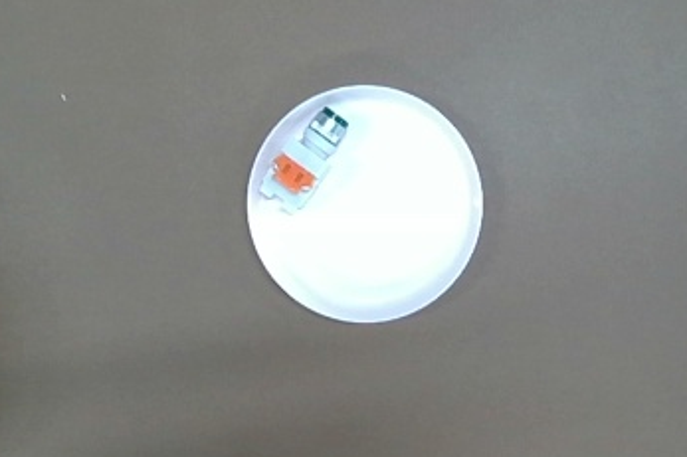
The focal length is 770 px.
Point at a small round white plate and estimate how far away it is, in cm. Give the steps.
Position in the image: (383, 238)
Edges: (365, 86), (365, 321)
Size in the image = 321 - 86 = 235 px
Actual size ≈ 18.5 cm
Depth = focal length × actual size / size in the image = 770 × 18.5 / 235 = 60.6 cm
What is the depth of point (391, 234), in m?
0.617
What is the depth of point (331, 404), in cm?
63.9
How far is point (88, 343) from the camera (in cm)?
63.7
